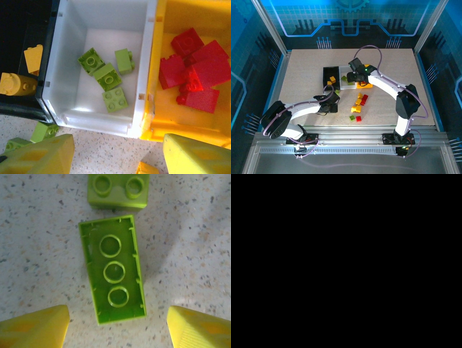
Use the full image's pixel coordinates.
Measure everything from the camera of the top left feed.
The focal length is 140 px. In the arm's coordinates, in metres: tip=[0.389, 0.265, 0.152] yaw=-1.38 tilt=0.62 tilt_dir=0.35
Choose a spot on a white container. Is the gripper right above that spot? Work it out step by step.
White container: at (95, 121)
Going straight down, the gripper lands at: (125, 125)
Gap right in the image: about -0.041 m
Gap up in the image: about 0.005 m
Image right, in the arm's axes = (cos(yaw), sin(yaw)) = (cos(-1.38), sin(-1.38)) = (0.190, -0.982)
Image up, in the arm's axes = (-sin(yaw), cos(yaw)) = (0.982, 0.190)
Move = gap right * image right + gap up * image up = -0.041 * (0.190, -0.982) + 0.005 * (0.982, 0.190) = (-0.003, 0.041) m
Goal = tip + move = (0.389, 0.265) + (-0.003, 0.041) = (0.386, 0.306) m
Distance to move = sqrt((-0.003)^2 + 0.041^2) = 0.041 m
Lined up (within 0.02 m)? 0.041 >= 0.02, so no
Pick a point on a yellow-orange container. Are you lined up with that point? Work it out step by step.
Yellow-orange container: at (162, 130)
Going straight down, the gripper lands at: (125, 125)
Gap right in the image: about 0.046 m
Gap up in the image: about -0.007 m
Image right, in the arm's axes = (cos(yaw), sin(yaw)) = (cos(-1.38), sin(-1.38)) = (0.190, -0.982)
Image up, in the arm's axes = (-sin(yaw), cos(yaw)) = (0.982, 0.190)
Move = gap right * image right + gap up * image up = 0.046 * (0.190, -0.982) + (-0.007) * (0.982, 0.190) = (0.002, -0.047) m
Goal = tip + move = (0.389, 0.265) + (0.002, -0.047) = (0.391, 0.218) m
Distance to move = sqrt(0.002^2 + (-0.047)^2) = 0.047 m
Lined up (within 0.02 m)? 0.047 >= 0.02, so no
